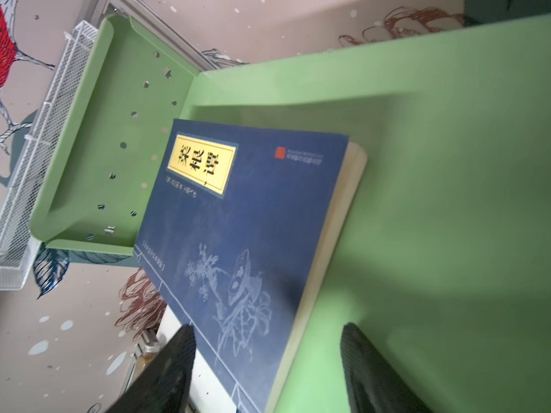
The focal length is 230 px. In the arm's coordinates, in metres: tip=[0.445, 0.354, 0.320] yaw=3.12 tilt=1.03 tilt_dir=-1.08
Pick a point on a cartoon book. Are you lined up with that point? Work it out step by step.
Cartoon book: at (252, 194)
Spot straight below the gripper: (286, 332)
Gap right in the image ≈ -0.015 m
Gap up in the image ≈ 0.066 m
Image right, in the arm's axes = (cos(yaw), sin(yaw)) = (cos(3.12), sin(3.12)) = (-1.000, 0.022)
Image up, in the arm's axes = (-sin(yaw), cos(yaw)) = (-0.022, -1.000)
Move = gap right · image right + gap up · image up = -0.015 · (-1.000, 0.022) + 0.066 · (-0.022, -1.000) = (0.014, -0.066) m
Goal = tip + move = (0.445, 0.354) + (0.014, -0.066) = (0.459, 0.288) m
Length of the move = √(0.014² + (-0.066)²) = 0.067 m
Lined up (within 0.02 m)? 0.067 ≥ 0.02, so no
